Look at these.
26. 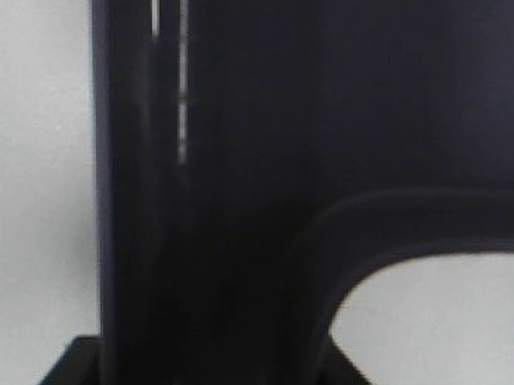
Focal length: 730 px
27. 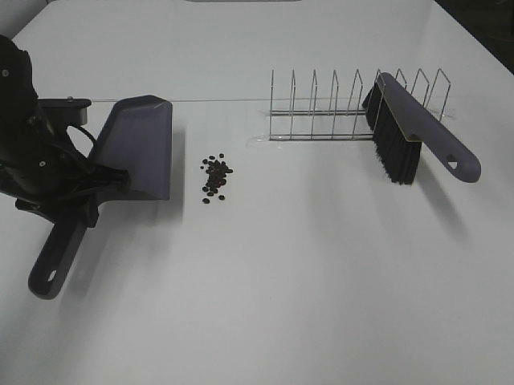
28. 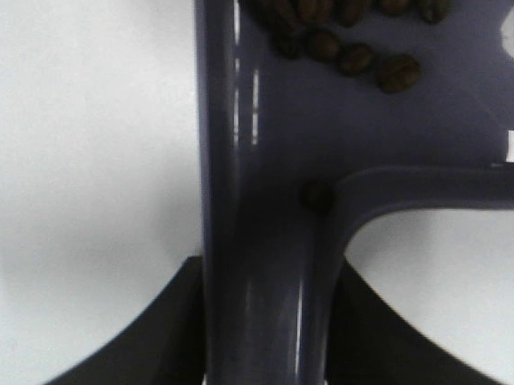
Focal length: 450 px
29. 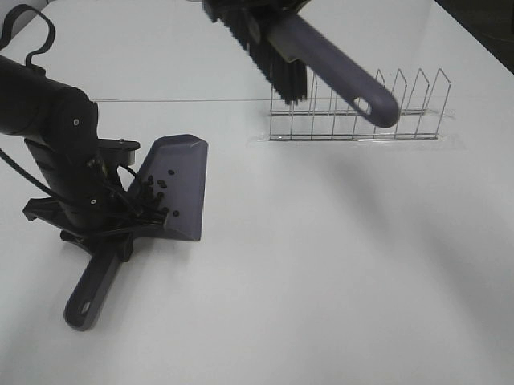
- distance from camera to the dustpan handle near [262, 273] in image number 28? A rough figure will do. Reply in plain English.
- The dustpan handle near [262, 273] in image number 28 sits about 12 cm away.
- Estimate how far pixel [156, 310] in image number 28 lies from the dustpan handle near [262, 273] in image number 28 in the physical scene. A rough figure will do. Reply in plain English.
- Estimated: 4 cm.
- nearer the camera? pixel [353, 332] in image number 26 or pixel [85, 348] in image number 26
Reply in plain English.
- Pixel [85, 348] in image number 26 is closer.
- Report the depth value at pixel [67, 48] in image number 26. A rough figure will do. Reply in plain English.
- Looks like 16 cm.
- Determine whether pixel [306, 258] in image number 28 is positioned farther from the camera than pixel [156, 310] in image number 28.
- yes
